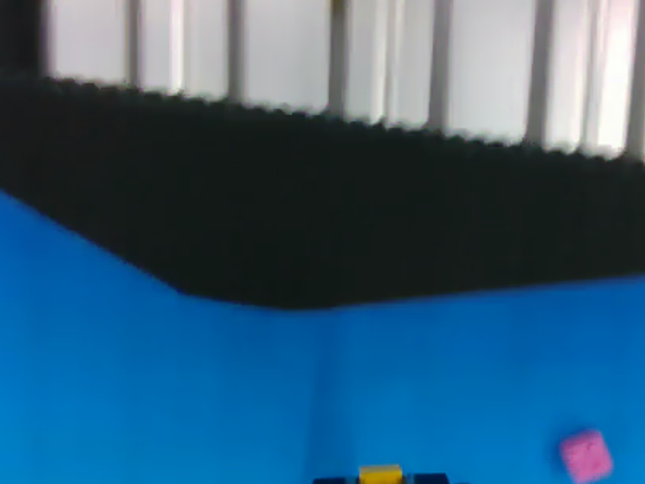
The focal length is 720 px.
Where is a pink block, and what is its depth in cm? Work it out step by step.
Pixel: (585, 452)
Edge pixels: (578, 435), (595, 480)
Size in the image = √((595 - 578)² + (480 - 435)²) = 48 px
Physical size ≈ 2.1 cm
Depth = focal length × physical size / size in the image = 720 × 2.1 / 48 = 31.5 cm
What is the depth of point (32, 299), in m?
0.300
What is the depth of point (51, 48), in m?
0.288
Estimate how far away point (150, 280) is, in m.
0.300
